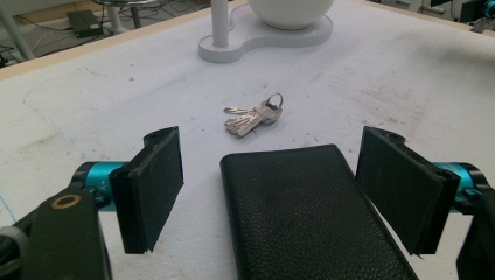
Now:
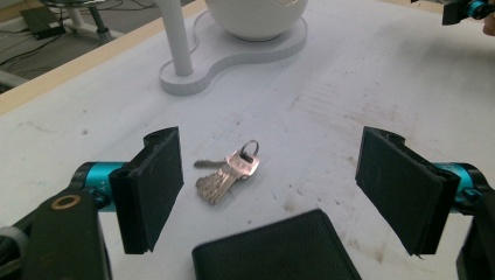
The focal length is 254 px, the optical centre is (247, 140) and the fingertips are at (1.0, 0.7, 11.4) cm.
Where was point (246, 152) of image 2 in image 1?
[271, 102]
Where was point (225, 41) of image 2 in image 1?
[259, 27]
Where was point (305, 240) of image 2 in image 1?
[320, 164]
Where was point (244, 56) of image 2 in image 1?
[274, 39]
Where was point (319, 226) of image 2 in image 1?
[333, 157]
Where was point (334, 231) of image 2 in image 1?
[345, 161]
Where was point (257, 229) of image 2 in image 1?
[278, 151]
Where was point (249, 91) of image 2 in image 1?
[276, 65]
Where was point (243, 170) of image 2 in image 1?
[267, 115]
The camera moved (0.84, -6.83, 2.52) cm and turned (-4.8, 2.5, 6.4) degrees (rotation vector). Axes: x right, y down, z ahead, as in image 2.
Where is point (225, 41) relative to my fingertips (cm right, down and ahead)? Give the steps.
Same point in image 1: (259, 27)
Lens distortion: small
Without the rotation = (259, 27) rotated by (4.8, -2.5, -6.4) degrees = (234, 0)
Shift in y = 0 − 41 = -41 px
Pixels from centre = 0 − 140 = -140 px
Depth = (focal length × move down − pixels from centre × move ahead) / shift = (254 × (-6.83) − (-140) × 2.52) / (-41) = (-1734.82 − (-352.8)) / (-41) = -1382.02 / (-41) = 33.7 cm
Right of the camera = (x − centre x) × depth / focal length = (225 − 247) × 33.7 / 254 = -2.9 cm
Down from the camera = (y − centre y) × depth / focal length = (41 − 140) × 33.7 / 254 = -13.1 cm
From the fingertips = (right, down, depth) − fingertips = (-2.9, -13.1, 33.7) − (1.0, 0.7, 11.4) = (-3.9, -13.8, 22.3) cm
Between the fingers? no
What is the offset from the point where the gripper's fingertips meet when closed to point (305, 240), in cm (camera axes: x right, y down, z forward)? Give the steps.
Same point in image 1: (320, 164)
Lens distortion: small
Without the rotation = (320, 164) rotated by (4.8, -2.5, -6.4) degrees = (309, 135)
Shift in y = 135 − 240 = -105 px
Pixels from centre = 135 − 140 = -5 px
Depth = (focal length × move down − pixels from centre × move ahead) / shift = (254 × (-6.83) − (-5) × 2.52) / (-105) = (-1734.82 − (-12.6)) / (-105) = -1722.22 / (-105) = 16.4 cm
Right of the camera = (x − centre x) × depth / focal length = (305 − 247) × 16.4 / 254 = 3.7 cm
Down from the camera = (y − centre y) × depth / focal length = (240 − 140) × 16.4 / 254 = 6.5 cm
From the fingertips = (right, down, depth) − fingertips = (3.7, 6.5, 16.4) − (1.0, 0.7, 11.4) = (2.7, 5.8, 5.0) cm
Between the fingers? no
